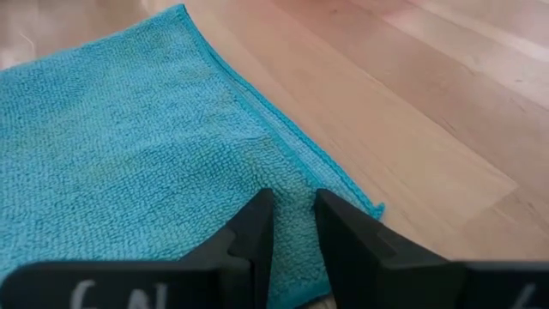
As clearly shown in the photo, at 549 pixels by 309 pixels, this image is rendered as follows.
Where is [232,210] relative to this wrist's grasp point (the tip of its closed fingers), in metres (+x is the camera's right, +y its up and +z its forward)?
(-0.028, -0.004, 0.006)

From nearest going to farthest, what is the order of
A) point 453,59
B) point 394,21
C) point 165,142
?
point 165,142
point 453,59
point 394,21

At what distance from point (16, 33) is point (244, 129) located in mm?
248

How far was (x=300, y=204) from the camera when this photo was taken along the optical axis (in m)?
0.112

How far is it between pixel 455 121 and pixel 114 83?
0.192 metres

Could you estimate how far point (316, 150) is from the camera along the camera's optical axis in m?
0.127

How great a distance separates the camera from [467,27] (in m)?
0.176

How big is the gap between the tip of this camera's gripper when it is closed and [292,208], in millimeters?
4

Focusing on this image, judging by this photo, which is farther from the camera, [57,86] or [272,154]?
[57,86]

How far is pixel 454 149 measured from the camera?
12.2 cm

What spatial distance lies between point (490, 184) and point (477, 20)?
12.9cm

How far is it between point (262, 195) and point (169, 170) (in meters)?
0.056

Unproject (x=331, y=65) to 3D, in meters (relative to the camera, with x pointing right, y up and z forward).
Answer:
(0.034, 0.054, 0.167)

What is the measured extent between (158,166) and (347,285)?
3.81 inches

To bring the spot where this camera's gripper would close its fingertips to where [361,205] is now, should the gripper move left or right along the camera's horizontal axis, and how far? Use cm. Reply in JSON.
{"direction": "right", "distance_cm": 2.4}

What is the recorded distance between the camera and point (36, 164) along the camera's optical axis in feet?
0.457

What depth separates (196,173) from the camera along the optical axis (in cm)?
12.6

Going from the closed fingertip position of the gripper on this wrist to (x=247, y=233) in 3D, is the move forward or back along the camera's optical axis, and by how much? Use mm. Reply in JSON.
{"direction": "back", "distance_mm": 41}

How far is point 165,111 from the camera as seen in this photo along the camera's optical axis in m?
0.154

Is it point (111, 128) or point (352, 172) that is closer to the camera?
point (352, 172)

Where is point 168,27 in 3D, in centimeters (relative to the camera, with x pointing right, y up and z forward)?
(-7.5, 9.2, 19.9)

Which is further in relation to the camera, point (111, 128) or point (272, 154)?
point (111, 128)

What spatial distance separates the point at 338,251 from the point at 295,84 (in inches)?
4.08

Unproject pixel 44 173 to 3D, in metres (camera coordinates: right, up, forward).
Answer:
(-0.113, -0.009, 0.136)

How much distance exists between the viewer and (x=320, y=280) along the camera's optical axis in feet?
0.315

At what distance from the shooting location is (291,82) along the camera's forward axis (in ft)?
0.528

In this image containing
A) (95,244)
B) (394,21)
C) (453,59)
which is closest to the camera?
(95,244)
